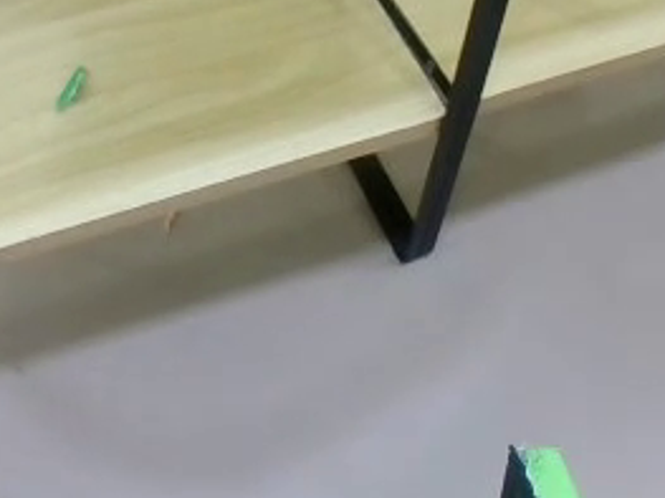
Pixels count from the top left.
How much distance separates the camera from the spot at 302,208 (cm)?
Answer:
Around 64.8 cm.
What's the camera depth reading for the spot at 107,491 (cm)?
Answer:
Around 53.4 cm.
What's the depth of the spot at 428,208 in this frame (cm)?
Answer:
Around 57.0 cm.
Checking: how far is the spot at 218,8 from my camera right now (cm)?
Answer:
Around 52.8 cm.
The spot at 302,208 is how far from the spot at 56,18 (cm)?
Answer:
Around 22.2 cm.
